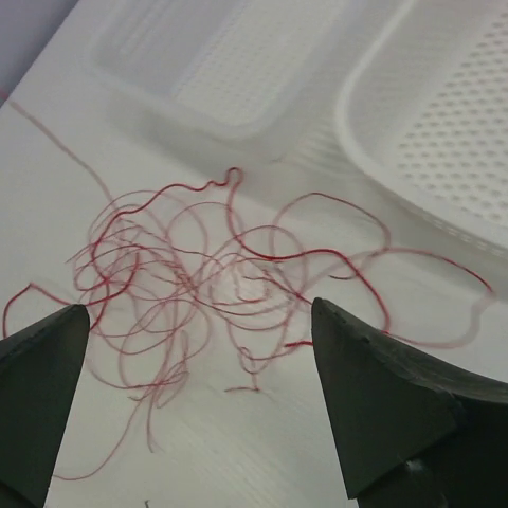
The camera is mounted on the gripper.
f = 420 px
[request] How far must the jaws travel forward to reach the level of the white perforated plastic basket at (442,108)?
(A) 10.1 inches
(B) 26.8 inches
(C) 16.5 inches
[reply] A
[request] lateral offset of the white perforated plastic basket at (442,108) from the gripper fingers?
(A) right: 8.3 inches
(B) left: 8.3 inches
[reply] A
